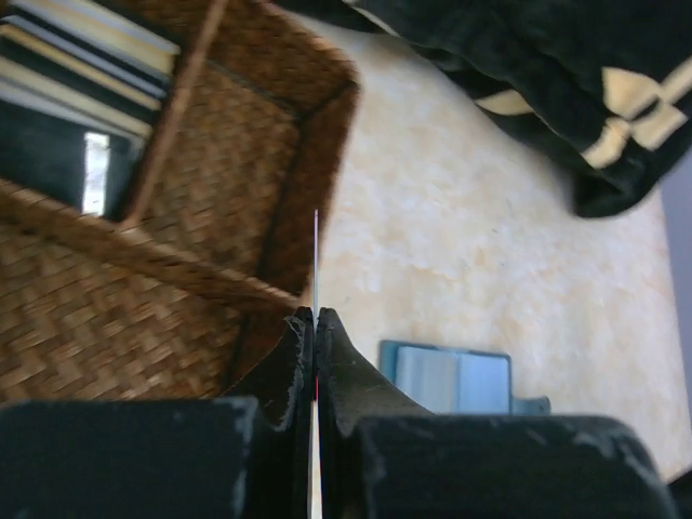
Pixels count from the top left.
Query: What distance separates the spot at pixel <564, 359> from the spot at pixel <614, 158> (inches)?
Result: Roughly 8.4in in a straight line.
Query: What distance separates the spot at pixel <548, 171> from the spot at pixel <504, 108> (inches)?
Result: Roughly 4.9in in a straight line.
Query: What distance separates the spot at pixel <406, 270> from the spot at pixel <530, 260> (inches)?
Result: Roughly 7.1in in a straight line.
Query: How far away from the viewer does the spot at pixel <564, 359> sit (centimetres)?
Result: It's 51.5cm away.
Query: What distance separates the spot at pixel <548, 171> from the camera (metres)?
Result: 0.548m from the camera.
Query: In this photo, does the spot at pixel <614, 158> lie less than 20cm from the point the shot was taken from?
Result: no
